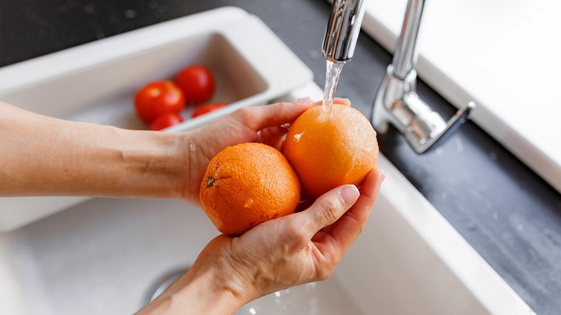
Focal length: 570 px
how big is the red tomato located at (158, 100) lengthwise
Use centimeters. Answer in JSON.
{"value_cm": 5.7}
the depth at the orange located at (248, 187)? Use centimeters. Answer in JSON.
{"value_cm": 42.5}
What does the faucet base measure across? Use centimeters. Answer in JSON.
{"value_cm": 5.9}
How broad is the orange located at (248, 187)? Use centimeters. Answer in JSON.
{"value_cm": 7.4}
